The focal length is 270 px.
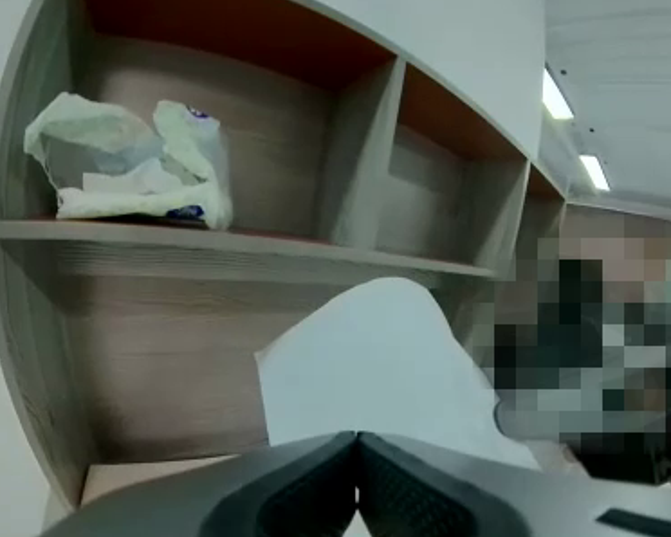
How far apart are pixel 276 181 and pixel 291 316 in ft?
0.60

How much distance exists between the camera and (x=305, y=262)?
360 mm

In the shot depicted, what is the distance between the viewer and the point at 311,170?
1.173 feet

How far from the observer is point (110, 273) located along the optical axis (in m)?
0.26

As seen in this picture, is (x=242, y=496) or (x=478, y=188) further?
(x=478, y=188)

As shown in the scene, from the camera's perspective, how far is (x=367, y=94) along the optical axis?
0.28 metres

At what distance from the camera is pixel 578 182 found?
10.668ft

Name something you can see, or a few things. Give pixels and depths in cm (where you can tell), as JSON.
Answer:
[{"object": "crumpled white bag", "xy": [132, 168], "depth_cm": 17.0}, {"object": "paper", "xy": [376, 373]}]

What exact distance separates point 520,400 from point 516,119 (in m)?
0.74

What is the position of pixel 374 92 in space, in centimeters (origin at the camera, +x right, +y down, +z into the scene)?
(3.8, -18.8, 26.7)

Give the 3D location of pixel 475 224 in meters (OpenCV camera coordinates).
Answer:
(0.264, -0.089, 0.481)

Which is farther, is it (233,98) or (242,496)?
(233,98)

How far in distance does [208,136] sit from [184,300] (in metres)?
0.20

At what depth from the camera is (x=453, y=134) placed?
1.295ft

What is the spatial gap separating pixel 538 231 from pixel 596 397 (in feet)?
2.12

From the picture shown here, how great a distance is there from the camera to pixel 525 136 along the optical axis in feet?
2.00

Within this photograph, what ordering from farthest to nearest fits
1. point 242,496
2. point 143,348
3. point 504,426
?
point 143,348, point 504,426, point 242,496

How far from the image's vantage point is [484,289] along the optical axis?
452mm
